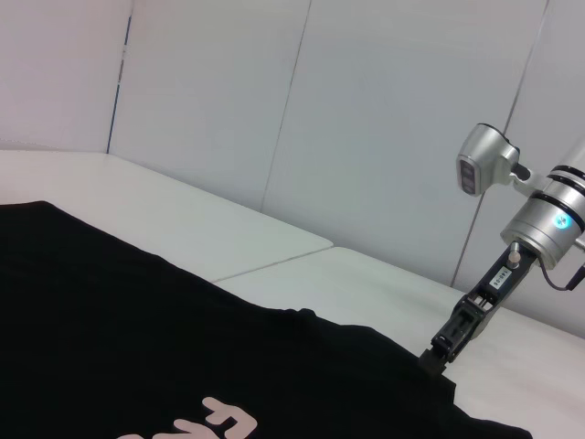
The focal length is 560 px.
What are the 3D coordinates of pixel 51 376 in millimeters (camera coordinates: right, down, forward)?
(-164, 108, 394)

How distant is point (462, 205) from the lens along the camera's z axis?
0.843 m

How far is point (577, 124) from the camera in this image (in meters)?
0.767

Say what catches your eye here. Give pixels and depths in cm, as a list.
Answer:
- table (274, 263): 75.0 cm

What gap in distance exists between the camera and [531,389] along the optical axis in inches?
22.67

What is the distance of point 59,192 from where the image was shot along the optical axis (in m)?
0.808

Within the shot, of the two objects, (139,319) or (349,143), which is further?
(349,143)

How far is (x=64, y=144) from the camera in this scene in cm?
104.1

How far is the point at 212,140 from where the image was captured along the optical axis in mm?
1023

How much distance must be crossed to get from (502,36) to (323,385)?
0.587 metres

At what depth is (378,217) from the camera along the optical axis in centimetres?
90.4

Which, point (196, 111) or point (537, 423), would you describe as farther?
point (196, 111)

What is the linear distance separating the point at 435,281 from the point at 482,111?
10.42 inches

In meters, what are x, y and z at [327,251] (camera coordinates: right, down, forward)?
(0.065, 0.044, 0.870)

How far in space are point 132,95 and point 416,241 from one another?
1.994 feet

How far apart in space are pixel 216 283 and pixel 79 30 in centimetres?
60.5

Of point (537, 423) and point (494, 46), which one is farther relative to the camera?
point (494, 46)

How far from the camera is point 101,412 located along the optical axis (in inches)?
14.59
